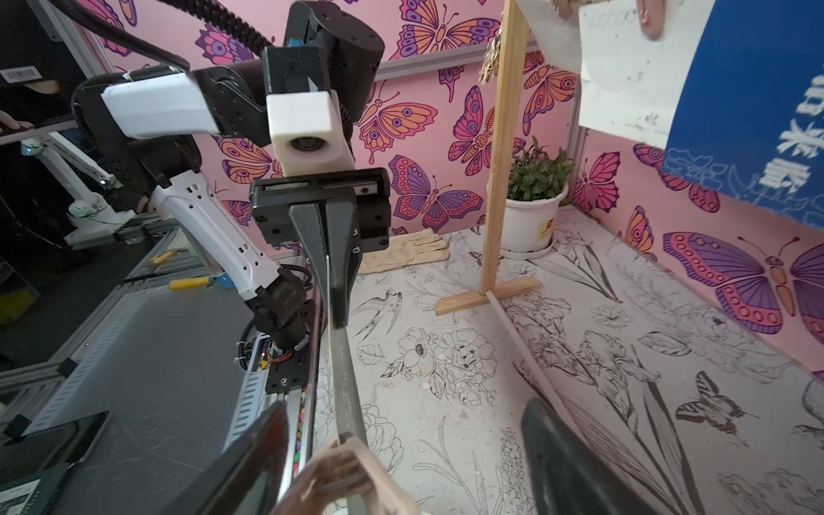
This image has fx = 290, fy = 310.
Robot self-check: advance 20 cm in gripper direction; still short of the wooden post at pixel 516,27?
yes
Shift the hand to face the wooden post at pixel 516,27: how much over and up or down? Report lengths in cm. Count right and down as positive.
[12.1, -15.3]
